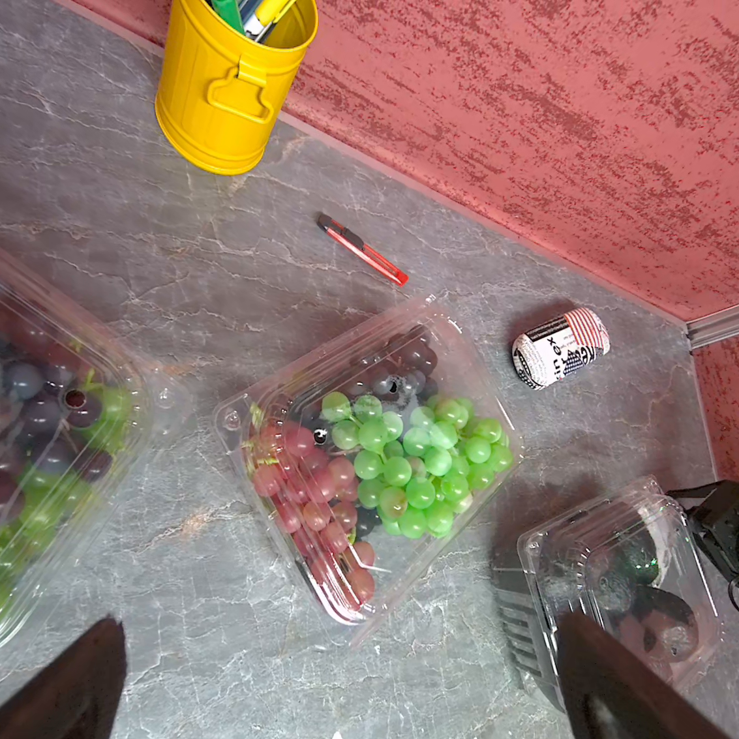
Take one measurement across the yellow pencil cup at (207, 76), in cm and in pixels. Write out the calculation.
Physical size ≈ 9.1 cm
Opposite edges: (162, 69), (288, 90)
Apparent size = sqrt((288 - 162)^2 + (90 - 69)^2) = 128 px
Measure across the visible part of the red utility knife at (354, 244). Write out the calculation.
Physical size ≈ 10.2 cm
Opposite edges: (318, 217), (406, 282)
Apparent size = sqrt((406 - 318)^2 + (282 - 217)^2) = 109 px
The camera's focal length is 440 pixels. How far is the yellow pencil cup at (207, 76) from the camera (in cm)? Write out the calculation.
Depth = focal length * physical size / apparent size = 440 * 9.1 / 128 = 31.3 cm
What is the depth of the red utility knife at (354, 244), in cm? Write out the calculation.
Depth = focal length * physical size / apparent size = 440 * 10.2 / 109 = 41.2 cm
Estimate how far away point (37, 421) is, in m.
0.210
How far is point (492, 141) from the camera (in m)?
0.457
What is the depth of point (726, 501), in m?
0.459
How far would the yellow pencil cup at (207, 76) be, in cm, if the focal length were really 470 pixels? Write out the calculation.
Depth = focal length * physical size / apparent size = 470 * 9.1 / 128 = 33.4 cm
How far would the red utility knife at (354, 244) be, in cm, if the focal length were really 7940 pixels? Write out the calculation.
Depth = focal length * physical size / apparent size = 7940 * 10.2 / 109 = 743.0 cm
